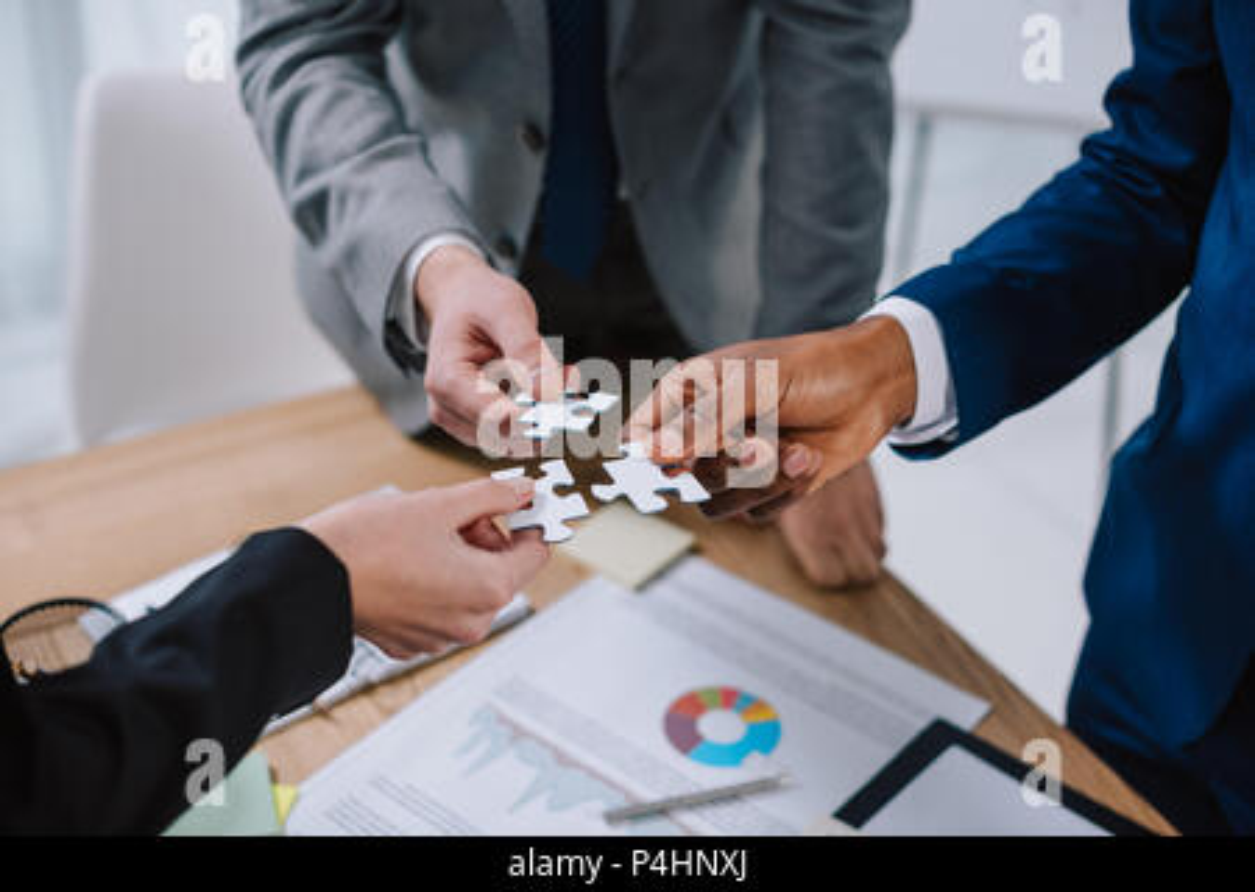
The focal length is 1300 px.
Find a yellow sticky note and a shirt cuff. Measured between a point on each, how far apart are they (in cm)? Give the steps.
Yellow sticky note: at (628, 544), depth ≈ 93.8 cm
Shirt cuff: at (927, 374), depth ≈ 75.8 cm
Offset in the image plane ≈ 20.8 cm
Depth offset = 93.8 − 75.8 = 18.0 cm
Straight-line distance = √(offset in the image plane² + depth offset²) = √(20.8² + 18.0²) = 27.5 cm
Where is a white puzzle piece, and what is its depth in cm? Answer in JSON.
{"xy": [645, 483], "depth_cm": 62.1}
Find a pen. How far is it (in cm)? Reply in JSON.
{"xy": [693, 798], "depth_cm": 75.8}
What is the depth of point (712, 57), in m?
0.856
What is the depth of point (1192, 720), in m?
0.840
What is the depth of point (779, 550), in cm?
94.9
